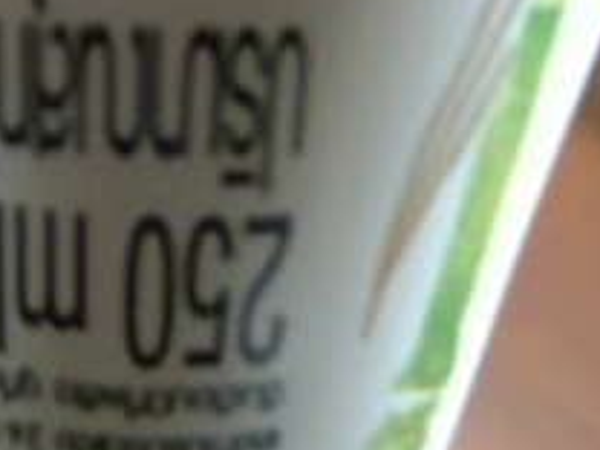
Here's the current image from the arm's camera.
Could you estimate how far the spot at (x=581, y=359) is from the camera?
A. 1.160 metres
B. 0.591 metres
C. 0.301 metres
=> B
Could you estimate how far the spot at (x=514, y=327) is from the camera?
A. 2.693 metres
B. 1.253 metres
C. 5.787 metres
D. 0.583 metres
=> D
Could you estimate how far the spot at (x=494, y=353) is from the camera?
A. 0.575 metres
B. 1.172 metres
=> A
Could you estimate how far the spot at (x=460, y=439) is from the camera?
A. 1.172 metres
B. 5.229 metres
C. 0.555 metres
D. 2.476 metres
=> C
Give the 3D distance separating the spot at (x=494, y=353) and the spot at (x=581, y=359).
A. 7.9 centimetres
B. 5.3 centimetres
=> B
